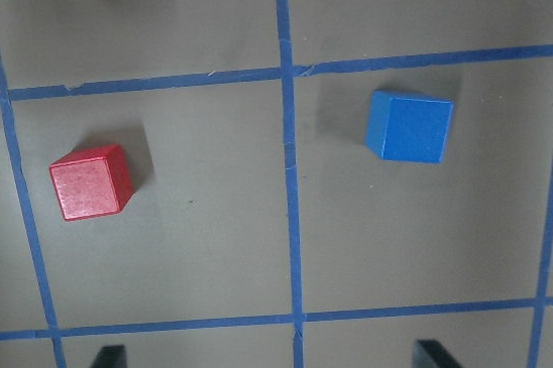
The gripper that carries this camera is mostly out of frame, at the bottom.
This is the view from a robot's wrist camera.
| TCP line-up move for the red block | left by 12.3 centimetres and up by 3.5 centimetres |
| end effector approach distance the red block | 21.5 centimetres |
